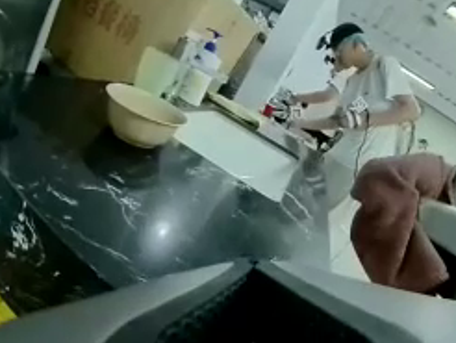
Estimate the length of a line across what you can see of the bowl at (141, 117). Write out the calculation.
True size: about 8.8 cm
Edge pixels: (109, 104), (173, 133)
Apparent size = sqrt((173 - 109)^2 + (133 - 104)^2) = 70 px
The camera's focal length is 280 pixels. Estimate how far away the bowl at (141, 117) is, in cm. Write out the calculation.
Depth = focal length * true size / apparent size = 280 * 8.8 / 70 = 35.2 cm
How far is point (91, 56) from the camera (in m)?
0.781
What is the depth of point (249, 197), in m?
0.394
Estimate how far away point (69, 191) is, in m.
0.211
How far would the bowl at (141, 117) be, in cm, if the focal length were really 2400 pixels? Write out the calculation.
Depth = focal length * true size / apparent size = 2400 * 8.8 / 70 = 301.7 cm
